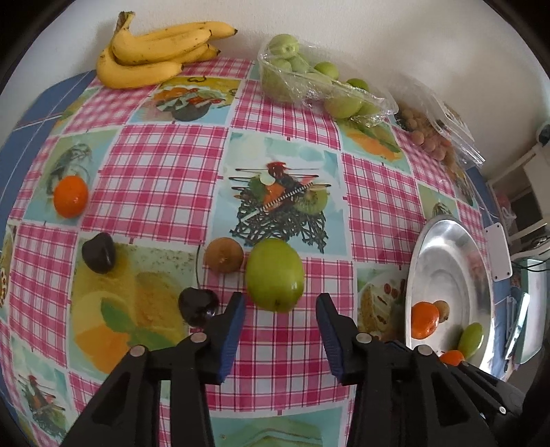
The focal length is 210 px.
Q1. Estimate how far from the lens the surface at x=211, y=69 is.
(A) 15.8 cm
(B) 33.9 cm
(C) 49.7 cm
(D) 23.2 cm
A1. (D)

Q2. What is the distance between the surface at x=424, y=152 and the surface at x=260, y=407, measured point to point?
(A) 29.4 cm
(B) 19.8 cm
(C) 43.9 cm
(D) 13.3 cm
A2. (C)

Q3. How far away from the viewer does the surface at x=256, y=178 sit?
(A) 37.7 cm
(B) 18.4 cm
A3. (B)

Q4. Let me check the distance from the surface at x=298, y=232 to the surface at x=287, y=341.
(A) 8.8 cm
(B) 13.2 cm
A4. (A)

Q5. How far into the scene is the surface at x=277, y=409, counting from the camera?
(A) 3.6 cm
(B) 23.9 cm
(C) 6.7 cm
(D) 12.7 cm
A5. (D)

Q6. Estimate the camera's range to the surface at x=260, y=407.
(A) 2.6 cm
(B) 27.2 cm
(C) 12.4 cm
(D) 5.7 cm
A6. (C)

Q7. Distance of the surface at x=298, y=232 from the lens?
(A) 49.6 cm
(B) 10.6 cm
(C) 17.8 cm
(D) 29.7 cm
A7. (C)

